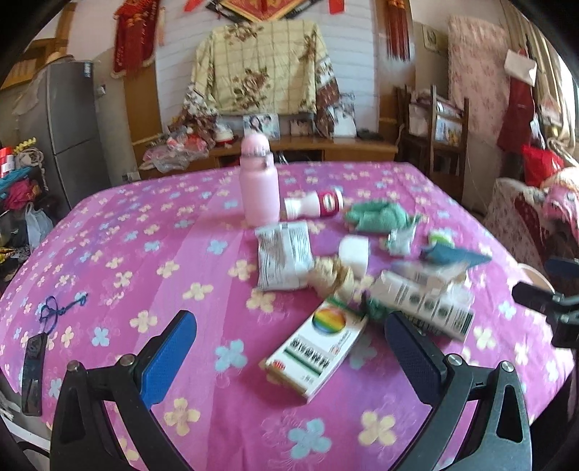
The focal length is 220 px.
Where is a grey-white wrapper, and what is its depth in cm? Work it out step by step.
Pixel: (283, 255)
Edge pixels: (258, 257), (311, 255)
Span in pixels = sqrt((311 - 258)**2 + (257 - 255)**2) = 53 px
True span ~ 7.7 cm
Depth = focal length * true span / span in pixels = 220 * 7.7 / 53 = 32.0 cm
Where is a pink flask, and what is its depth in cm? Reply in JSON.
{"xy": [258, 184], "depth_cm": 35.3}
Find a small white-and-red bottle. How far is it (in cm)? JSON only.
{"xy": [315, 207], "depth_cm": 40.2}
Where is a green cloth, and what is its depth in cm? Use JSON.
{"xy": [376, 215], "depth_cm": 35.9}
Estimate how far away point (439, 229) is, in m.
0.384
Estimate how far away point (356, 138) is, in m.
1.450
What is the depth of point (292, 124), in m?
1.487
